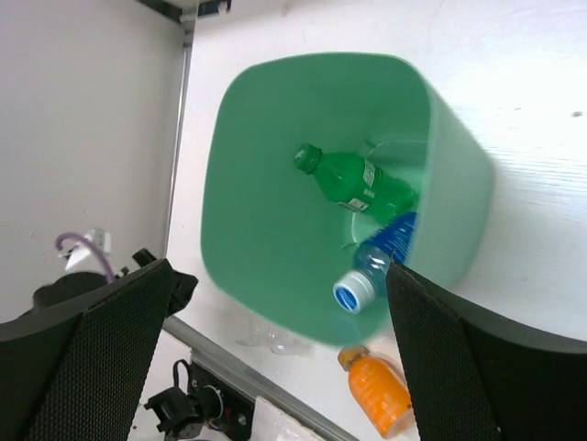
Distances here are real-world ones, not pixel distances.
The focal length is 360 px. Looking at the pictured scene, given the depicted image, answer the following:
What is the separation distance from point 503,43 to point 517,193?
17.3 cm

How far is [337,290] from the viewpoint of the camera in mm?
316

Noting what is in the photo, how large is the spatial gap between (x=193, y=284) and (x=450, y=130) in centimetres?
42.7

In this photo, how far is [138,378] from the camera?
118mm

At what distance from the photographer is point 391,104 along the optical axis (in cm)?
35.4

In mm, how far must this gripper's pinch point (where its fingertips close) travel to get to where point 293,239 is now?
280

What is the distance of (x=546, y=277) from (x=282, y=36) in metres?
0.53

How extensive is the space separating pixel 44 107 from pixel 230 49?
1.211ft

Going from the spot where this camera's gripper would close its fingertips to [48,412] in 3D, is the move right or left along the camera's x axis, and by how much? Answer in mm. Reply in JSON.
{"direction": "left", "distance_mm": 46}

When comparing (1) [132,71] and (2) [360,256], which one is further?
(1) [132,71]

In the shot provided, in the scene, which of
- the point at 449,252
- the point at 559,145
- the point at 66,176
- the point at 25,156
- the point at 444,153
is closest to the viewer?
the point at 444,153

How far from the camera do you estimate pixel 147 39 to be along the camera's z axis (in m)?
0.79

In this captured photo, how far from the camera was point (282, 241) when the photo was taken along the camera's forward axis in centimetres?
41.0

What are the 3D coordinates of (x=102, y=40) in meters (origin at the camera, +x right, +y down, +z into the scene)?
(-0.389, -0.375, 0.721)

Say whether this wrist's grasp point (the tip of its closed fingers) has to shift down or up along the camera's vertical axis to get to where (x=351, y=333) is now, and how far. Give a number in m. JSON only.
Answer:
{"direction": "down", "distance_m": 0.063}

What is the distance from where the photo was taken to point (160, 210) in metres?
0.91

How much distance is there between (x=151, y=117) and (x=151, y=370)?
24.36 inches

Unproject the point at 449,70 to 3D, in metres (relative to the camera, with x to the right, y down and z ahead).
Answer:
(0.195, -0.195, 0.446)

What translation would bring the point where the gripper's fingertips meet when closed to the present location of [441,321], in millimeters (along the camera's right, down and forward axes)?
(45, 8, -55)

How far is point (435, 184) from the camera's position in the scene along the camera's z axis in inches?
8.58

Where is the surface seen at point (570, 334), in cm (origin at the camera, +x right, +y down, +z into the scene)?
(29.0, 11.4, 37.2)

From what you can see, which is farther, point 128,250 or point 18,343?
point 128,250

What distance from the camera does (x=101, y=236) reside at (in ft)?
1.57

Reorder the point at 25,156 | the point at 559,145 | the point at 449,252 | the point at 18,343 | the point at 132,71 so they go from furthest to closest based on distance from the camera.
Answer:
1. the point at 132,71
2. the point at 25,156
3. the point at 559,145
4. the point at 449,252
5. the point at 18,343

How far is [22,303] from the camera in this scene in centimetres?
71.2

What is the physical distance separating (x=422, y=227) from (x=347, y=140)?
0.867ft

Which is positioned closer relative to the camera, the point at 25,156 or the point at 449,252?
the point at 449,252
